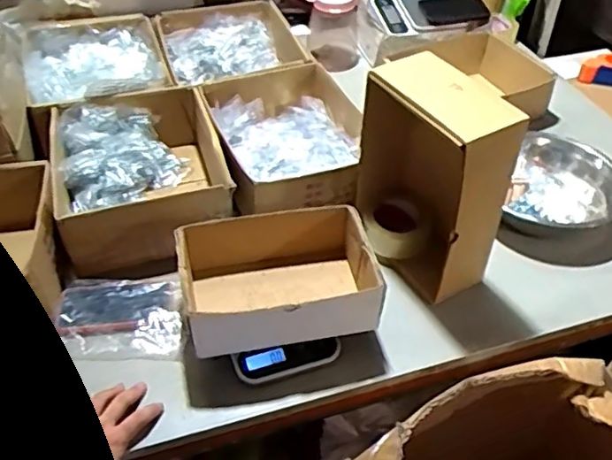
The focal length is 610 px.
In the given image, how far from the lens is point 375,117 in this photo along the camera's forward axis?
92.0 centimetres

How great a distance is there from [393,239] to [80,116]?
61.4cm

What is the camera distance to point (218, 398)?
0.816 m

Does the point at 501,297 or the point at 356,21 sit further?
the point at 356,21

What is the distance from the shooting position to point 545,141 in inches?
42.76

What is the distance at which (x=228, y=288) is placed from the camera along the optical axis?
906mm

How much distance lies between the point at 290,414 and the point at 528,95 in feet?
2.717

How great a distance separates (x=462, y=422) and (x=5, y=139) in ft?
2.769

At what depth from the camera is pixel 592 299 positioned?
0.937m

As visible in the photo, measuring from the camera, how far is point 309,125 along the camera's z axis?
4.037ft

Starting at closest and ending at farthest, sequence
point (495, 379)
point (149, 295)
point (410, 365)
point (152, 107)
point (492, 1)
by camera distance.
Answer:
1. point (495, 379)
2. point (410, 365)
3. point (149, 295)
4. point (152, 107)
5. point (492, 1)

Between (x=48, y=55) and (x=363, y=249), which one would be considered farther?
(x=48, y=55)

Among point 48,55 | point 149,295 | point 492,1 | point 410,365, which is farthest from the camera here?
point 492,1

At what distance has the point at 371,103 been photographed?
908 mm

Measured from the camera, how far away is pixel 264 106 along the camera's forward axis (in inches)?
49.14

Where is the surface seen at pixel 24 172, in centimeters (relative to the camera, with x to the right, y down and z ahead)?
(-47.3, -9.6, 102.3)

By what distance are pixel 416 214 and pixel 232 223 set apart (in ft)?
0.989

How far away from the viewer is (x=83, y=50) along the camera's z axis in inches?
55.97

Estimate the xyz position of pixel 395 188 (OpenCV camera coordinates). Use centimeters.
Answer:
(14.7, -6.7, 99.8)

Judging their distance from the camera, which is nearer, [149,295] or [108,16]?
[149,295]

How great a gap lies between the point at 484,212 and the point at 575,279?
0.244m

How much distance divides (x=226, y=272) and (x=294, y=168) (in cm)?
28.7

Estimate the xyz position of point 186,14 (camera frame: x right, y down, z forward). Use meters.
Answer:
(-0.286, -0.514, 1.455)
